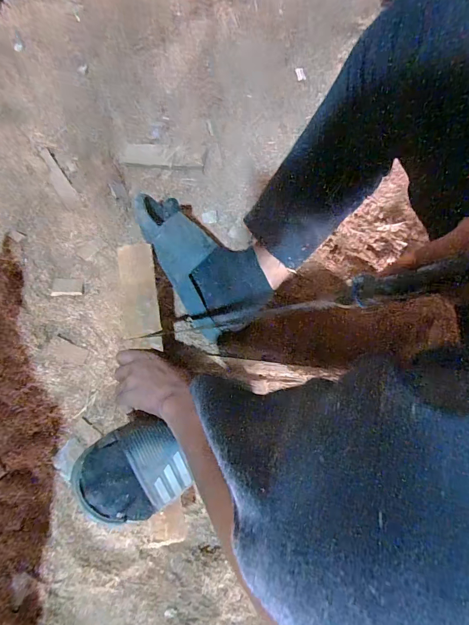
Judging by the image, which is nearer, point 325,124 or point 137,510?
point 137,510

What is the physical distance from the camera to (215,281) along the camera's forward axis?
1.909 ft

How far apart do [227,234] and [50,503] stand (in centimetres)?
53.2

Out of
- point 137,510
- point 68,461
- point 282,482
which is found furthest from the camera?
point 68,461

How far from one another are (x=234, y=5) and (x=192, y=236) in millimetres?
584

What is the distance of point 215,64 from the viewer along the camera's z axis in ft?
2.528

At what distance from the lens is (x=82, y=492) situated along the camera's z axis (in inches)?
15.12

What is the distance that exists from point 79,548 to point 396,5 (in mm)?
813

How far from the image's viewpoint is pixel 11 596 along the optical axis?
1.765 ft

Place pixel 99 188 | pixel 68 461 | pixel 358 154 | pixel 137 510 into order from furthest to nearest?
pixel 99 188, pixel 68 461, pixel 358 154, pixel 137 510

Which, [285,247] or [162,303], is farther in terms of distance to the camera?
[162,303]

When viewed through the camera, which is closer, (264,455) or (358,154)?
(264,455)

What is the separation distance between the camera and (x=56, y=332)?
62.2 cm

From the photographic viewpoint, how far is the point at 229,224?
66.9cm

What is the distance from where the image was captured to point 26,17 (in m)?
0.783

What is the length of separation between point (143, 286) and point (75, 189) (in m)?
0.332

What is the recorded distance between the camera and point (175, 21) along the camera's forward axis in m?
0.774

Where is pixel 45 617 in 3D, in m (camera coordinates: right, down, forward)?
(-0.283, 0.457, 0.542)

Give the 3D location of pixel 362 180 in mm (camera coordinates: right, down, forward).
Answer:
(171, -177, 485)

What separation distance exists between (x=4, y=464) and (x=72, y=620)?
255 millimetres

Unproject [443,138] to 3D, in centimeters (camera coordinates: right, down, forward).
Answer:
(25.2, -21.0, 43.5)

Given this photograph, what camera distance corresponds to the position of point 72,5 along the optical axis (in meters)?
0.769

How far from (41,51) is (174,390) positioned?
0.795 meters
